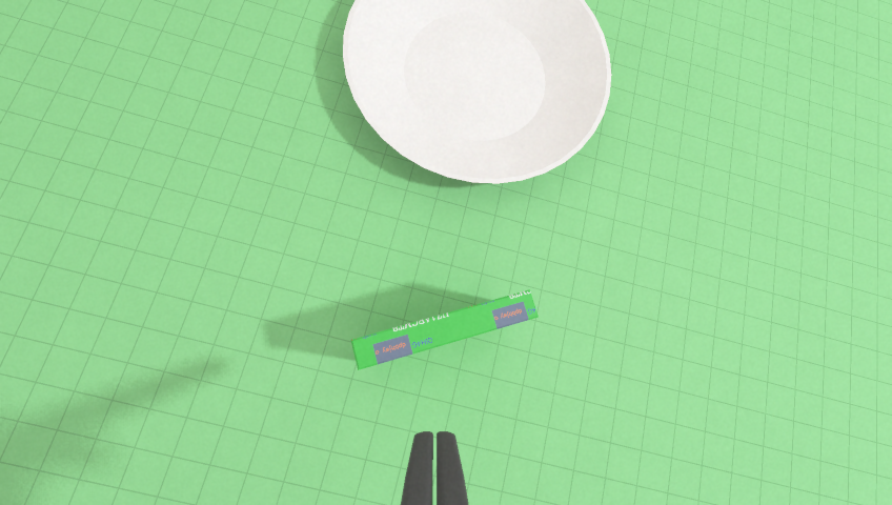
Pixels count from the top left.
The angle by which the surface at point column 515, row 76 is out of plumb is 90 degrees.
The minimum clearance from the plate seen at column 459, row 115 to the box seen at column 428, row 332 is 6.9 centimetres.
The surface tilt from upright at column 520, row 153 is 57 degrees.
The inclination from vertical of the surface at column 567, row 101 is 58 degrees.
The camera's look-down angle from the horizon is 76 degrees.
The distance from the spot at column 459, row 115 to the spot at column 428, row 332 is 15.8 centimetres.
